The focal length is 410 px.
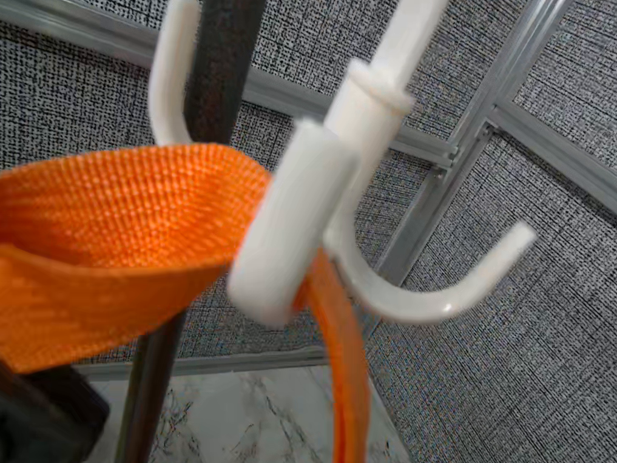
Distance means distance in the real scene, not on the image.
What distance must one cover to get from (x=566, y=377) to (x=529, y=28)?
0.43 metres

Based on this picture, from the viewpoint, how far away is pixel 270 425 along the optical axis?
596 mm

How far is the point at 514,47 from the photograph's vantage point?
1.795 feet

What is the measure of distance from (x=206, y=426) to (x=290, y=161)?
0.58 m

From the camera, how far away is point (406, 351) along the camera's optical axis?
27.06 inches

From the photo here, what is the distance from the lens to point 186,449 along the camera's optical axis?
1.728 ft

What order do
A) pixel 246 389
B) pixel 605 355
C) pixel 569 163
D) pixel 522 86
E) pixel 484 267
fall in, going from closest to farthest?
pixel 484 267 → pixel 605 355 → pixel 569 163 → pixel 522 86 → pixel 246 389

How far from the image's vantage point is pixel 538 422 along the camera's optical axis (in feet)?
1.54

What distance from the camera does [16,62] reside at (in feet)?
1.33

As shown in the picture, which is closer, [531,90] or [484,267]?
[484,267]

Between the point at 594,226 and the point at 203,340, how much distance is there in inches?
21.42

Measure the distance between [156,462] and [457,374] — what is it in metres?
0.42

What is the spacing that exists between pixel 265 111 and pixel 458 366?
1.424ft

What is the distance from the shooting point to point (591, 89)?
0.47 m

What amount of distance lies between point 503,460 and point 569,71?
19.19 inches

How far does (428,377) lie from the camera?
2.092ft

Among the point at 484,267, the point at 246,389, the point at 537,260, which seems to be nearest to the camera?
the point at 484,267

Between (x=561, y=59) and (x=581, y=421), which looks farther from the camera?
(x=561, y=59)

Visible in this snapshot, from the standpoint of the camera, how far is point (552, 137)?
1.577 ft

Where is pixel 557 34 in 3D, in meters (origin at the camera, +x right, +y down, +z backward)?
(0.330, -0.240, -0.519)

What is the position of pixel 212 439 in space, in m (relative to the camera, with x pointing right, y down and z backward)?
(-0.127, 0.262, -0.551)

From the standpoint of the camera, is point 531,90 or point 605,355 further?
point 531,90

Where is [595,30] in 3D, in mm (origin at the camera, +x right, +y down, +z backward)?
(353, -229, -477)
